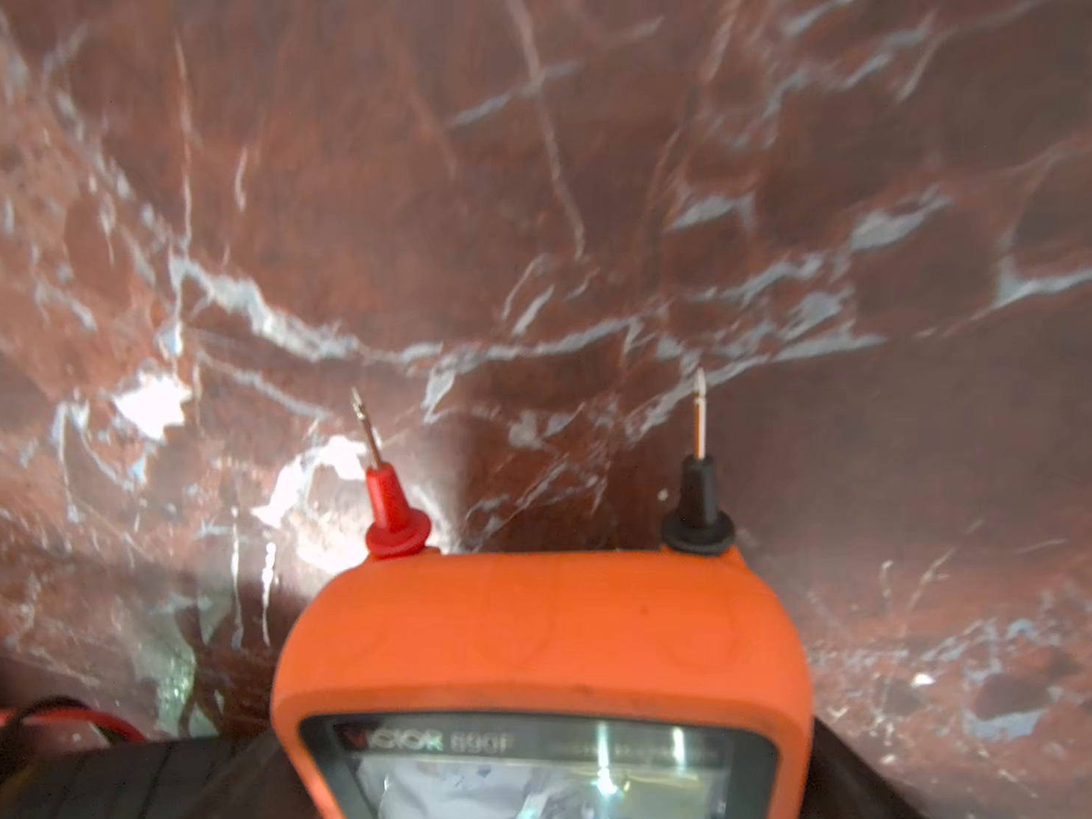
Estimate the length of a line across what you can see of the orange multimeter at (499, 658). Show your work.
Actual size ≈ 7.2 cm
Edges: (289, 638), (810, 690)
Apparent size = √((810 - 289)² + (690 - 638)²) = 524 px
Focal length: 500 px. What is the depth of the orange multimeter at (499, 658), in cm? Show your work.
Distance from the camera = focal length · actual size / apparent size = 500 · 7.2 / 524 = 6.9 cm
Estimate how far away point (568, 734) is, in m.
0.066
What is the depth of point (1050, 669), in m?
0.124
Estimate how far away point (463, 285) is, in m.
0.112
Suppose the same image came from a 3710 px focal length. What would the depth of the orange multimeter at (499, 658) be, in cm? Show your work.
Distance from the camera = focal length · actual size / apparent size = 3710 · 7.2 / 524 = 51.0 cm
